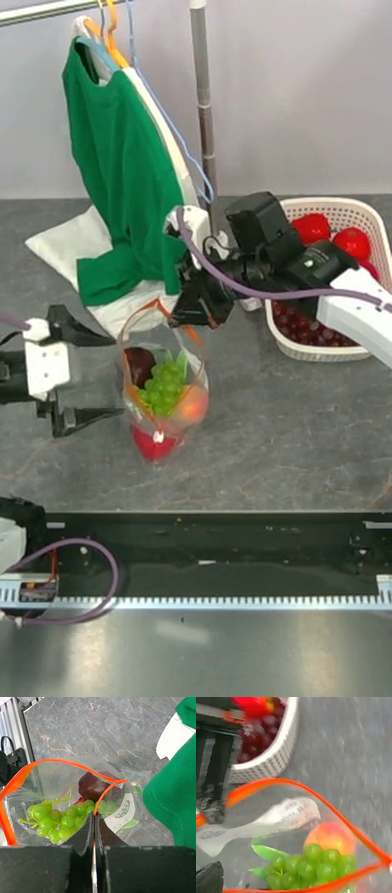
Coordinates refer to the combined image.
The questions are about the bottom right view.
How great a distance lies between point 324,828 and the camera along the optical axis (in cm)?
33.7

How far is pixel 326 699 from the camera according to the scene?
2.122 ft

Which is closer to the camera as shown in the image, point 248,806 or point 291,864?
point 291,864

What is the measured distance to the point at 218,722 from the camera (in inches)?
9.49

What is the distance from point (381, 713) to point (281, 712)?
0.602 feet

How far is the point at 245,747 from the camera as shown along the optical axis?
1.790 feet

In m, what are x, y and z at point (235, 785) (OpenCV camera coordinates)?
(-0.112, -0.017, 0.620)

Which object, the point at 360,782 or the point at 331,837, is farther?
the point at 360,782

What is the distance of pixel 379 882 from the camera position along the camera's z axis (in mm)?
436

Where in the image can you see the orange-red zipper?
(292, 892)

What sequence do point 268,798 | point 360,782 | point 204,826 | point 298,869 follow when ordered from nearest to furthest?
point 204,826 < point 298,869 < point 360,782 < point 268,798

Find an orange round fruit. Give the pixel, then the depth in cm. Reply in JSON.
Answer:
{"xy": [329, 835], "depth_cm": 33.3}

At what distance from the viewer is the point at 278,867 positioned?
335 mm

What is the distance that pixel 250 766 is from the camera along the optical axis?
0.512m

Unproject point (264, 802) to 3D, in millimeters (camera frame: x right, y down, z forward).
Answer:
(-53, 14, 577)

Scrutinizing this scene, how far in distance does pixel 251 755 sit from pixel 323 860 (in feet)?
0.941

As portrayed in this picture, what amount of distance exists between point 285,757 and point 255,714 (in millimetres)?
115

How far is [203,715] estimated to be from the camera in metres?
0.232

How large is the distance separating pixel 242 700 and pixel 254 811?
0.213 meters
